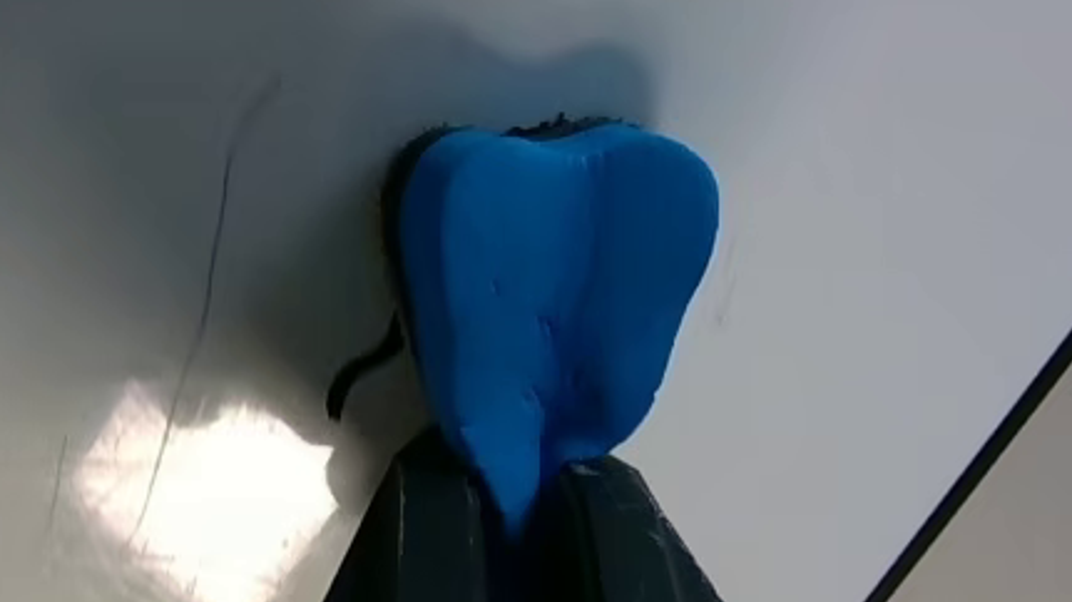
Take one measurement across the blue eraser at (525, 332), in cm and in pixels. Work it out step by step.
True span ≈ 3.0 cm
Edge pixels: (412, 341), (679, 320)
Span in pixels = √((679 − 412)² + (341 − 320)²) = 268 px
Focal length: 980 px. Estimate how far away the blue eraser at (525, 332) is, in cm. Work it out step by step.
Distance from the camera = focal length × true span ÷ span in pixels = 980 × 3.0 ÷ 268 = 11.0 cm
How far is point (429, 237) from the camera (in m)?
0.10
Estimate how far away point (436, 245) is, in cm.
10.0
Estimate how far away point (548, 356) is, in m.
0.11
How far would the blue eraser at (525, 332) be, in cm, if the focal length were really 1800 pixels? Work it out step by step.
Distance from the camera = focal length × true span ÷ span in pixels = 1800 × 3.0 ÷ 268 = 20.1 cm
